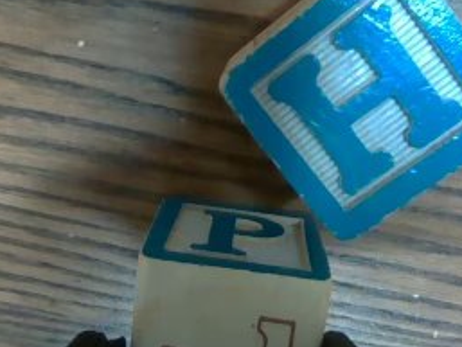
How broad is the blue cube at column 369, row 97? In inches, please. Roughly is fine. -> I'd estimate 1 inch.
